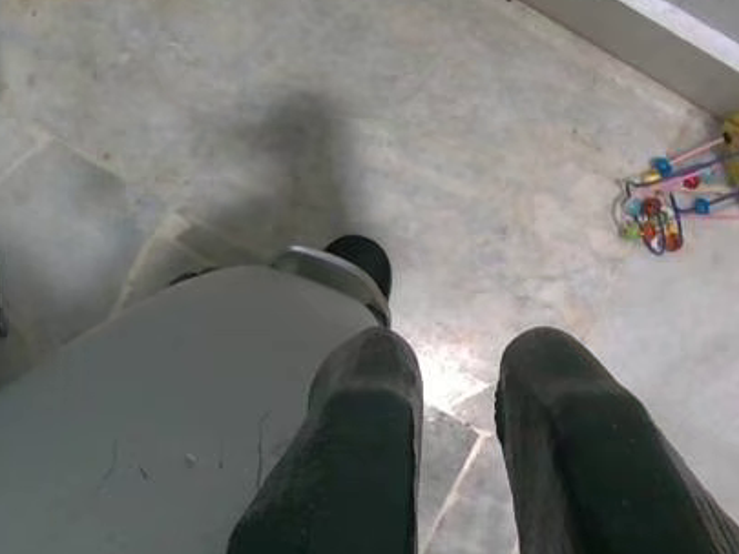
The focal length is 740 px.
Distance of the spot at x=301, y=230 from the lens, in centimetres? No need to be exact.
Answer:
63 centimetres
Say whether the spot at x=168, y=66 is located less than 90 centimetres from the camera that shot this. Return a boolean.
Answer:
true
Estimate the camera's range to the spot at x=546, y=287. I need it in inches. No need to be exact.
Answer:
25 inches
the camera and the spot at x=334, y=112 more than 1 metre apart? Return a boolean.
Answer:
false
